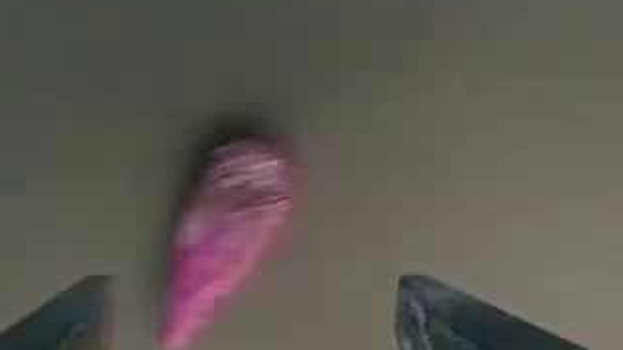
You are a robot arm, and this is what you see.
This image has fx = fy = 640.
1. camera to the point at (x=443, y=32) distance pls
146 mm
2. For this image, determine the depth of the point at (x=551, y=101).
157 mm
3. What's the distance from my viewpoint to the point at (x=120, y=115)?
140 mm
